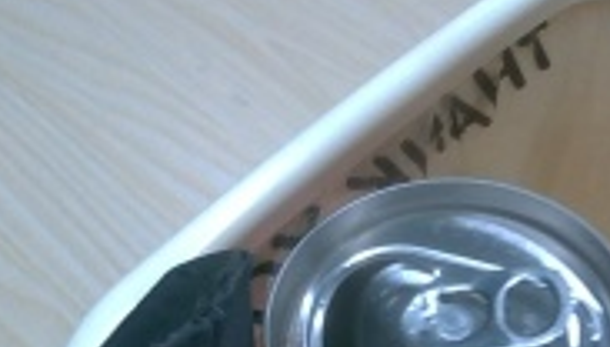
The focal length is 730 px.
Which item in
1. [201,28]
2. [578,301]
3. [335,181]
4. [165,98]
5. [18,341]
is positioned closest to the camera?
[578,301]

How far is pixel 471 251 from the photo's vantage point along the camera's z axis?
0.088 m

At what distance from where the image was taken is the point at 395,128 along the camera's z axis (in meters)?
0.141

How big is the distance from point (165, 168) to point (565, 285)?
0.271 meters

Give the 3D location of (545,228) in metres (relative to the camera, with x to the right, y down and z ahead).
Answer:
(0.030, 0.007, 0.087)

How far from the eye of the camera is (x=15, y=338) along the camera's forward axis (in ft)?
0.953

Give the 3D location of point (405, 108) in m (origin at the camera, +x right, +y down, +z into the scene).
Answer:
(0.020, -0.012, 0.140)

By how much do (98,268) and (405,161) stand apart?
193mm

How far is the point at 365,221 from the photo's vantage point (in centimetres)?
9.2

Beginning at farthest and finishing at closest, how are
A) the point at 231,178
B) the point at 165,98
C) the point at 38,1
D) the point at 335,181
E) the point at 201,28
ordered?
the point at 38,1 → the point at 201,28 → the point at 165,98 → the point at 231,178 → the point at 335,181

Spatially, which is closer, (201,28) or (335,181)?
(335,181)

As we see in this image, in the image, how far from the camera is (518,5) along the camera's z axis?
0.494ft

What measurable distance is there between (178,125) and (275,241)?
0.230 meters

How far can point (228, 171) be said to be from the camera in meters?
0.331

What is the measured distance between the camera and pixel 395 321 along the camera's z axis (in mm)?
84

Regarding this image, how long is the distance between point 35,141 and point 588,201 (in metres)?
0.260

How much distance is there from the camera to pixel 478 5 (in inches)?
5.85

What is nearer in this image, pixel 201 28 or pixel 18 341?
pixel 18 341

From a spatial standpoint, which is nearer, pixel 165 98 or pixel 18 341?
pixel 18 341

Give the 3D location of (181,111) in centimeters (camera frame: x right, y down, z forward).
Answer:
(-5.7, -2.8, 35.8)

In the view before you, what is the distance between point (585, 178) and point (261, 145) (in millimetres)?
173

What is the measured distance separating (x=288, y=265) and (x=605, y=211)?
5.58 inches

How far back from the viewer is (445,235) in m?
0.090
